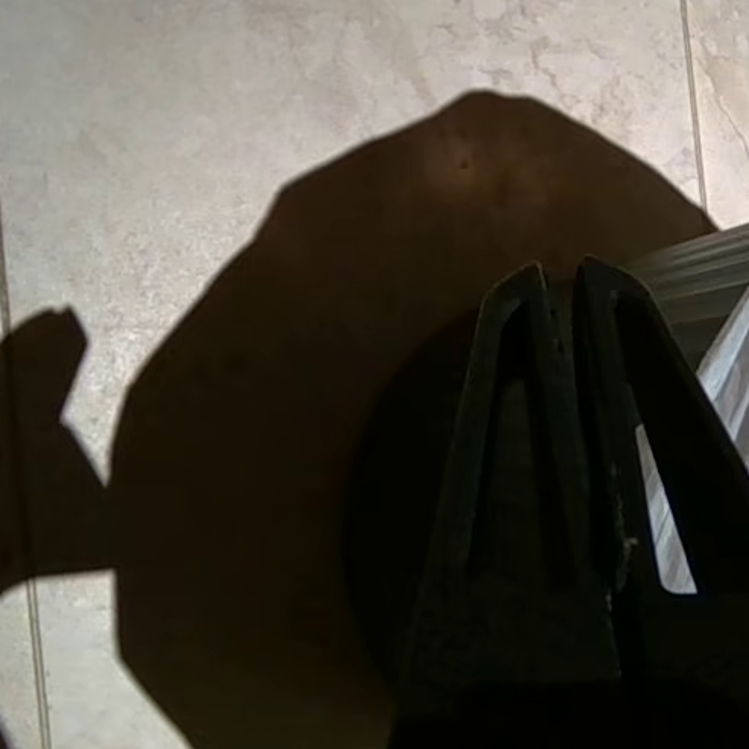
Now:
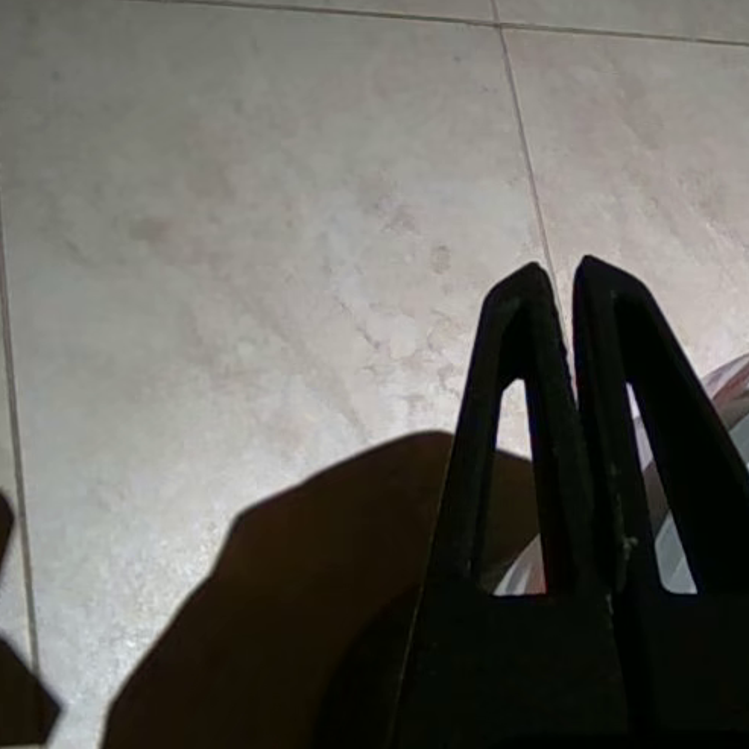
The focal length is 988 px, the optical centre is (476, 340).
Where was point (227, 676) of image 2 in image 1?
[250, 388]
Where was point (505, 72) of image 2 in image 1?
out of view
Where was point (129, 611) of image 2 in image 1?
[130, 295]
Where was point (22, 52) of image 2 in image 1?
out of view
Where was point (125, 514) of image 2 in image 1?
[127, 171]
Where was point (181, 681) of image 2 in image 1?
[193, 388]
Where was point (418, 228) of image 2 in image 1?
out of view
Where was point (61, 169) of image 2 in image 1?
out of view
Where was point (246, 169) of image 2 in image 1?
out of view
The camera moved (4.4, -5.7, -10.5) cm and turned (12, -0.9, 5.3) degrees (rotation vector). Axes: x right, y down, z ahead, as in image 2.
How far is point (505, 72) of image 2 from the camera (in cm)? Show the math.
Same point in image 1: out of view, so can't triangulate
Depth by eye ≈ 63.8 cm
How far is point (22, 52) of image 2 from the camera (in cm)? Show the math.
Same point in image 1: out of view, so can't triangulate
Depth by eye ≈ 51.2 cm
